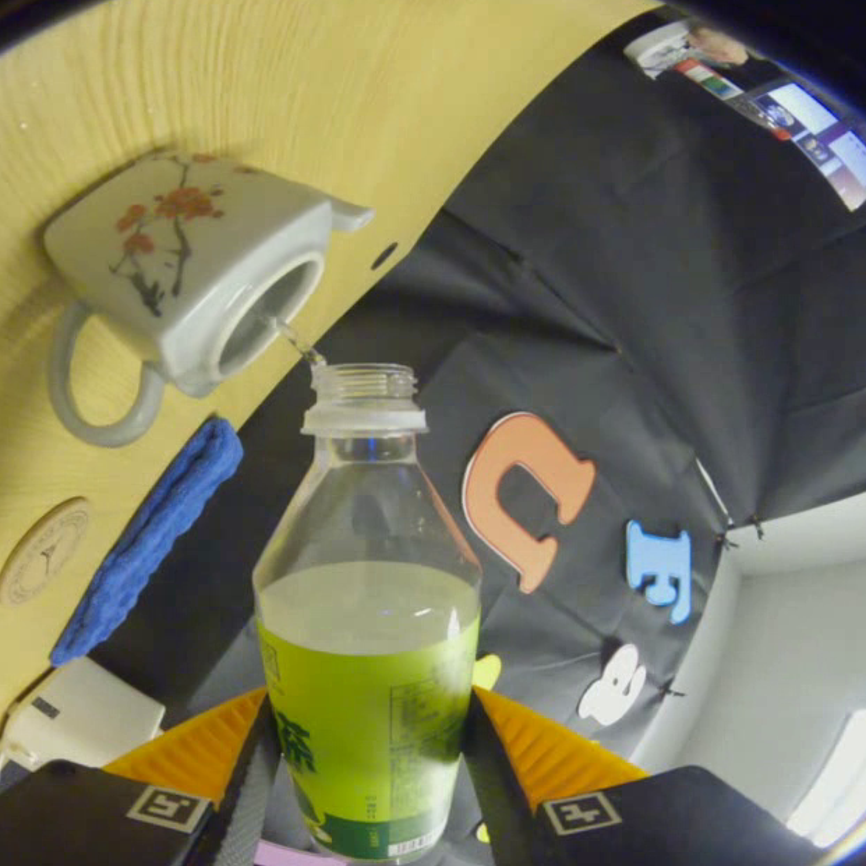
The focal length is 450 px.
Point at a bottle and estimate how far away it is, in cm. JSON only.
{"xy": [367, 576], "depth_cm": 9.9}
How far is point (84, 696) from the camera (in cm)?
42.5
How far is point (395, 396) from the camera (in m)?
0.111
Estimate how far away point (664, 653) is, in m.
1.081
